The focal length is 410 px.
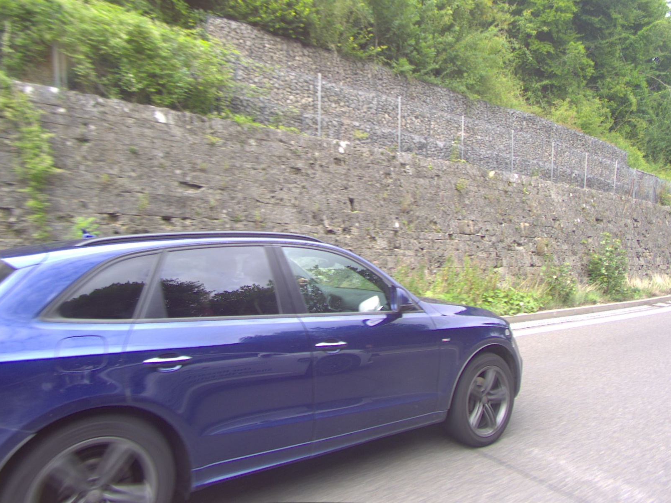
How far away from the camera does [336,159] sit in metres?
9.12

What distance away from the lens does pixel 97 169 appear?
630 cm

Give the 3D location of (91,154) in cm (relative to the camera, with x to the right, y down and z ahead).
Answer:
(-382, -146, 629)

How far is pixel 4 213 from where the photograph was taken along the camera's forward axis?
5574mm

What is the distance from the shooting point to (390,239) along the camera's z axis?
9.39 meters

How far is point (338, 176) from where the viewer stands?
8.98 meters

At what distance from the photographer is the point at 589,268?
1419 centimetres

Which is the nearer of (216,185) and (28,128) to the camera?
(28,128)

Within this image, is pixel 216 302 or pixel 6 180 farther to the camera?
pixel 6 180

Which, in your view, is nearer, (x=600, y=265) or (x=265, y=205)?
(x=265, y=205)

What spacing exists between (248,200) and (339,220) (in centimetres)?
207

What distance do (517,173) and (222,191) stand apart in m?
9.78

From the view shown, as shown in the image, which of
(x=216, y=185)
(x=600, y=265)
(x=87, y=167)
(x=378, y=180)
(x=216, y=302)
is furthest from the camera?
(x=600, y=265)

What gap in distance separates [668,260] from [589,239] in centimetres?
774

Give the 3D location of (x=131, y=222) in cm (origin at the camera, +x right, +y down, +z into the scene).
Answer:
(-323, -44, 640)

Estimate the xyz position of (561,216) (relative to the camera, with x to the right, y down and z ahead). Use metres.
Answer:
(7.51, -1.11, 14.19)

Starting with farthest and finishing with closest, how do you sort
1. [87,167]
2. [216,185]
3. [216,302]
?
[216,185], [87,167], [216,302]

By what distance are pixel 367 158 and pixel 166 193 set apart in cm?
466

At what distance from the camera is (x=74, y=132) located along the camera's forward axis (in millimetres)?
6186

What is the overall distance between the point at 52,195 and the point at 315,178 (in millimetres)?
4702

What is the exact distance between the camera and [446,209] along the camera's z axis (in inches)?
422

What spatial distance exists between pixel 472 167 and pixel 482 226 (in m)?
1.73

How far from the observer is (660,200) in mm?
22379
